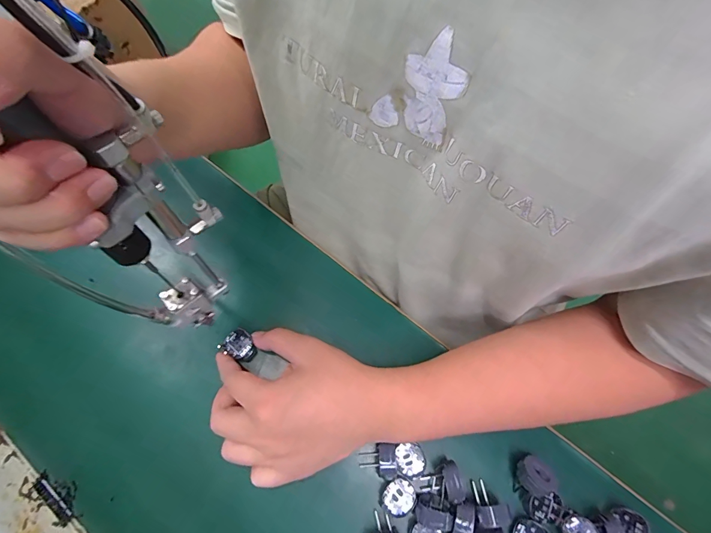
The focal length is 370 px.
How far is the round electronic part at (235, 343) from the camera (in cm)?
33.8
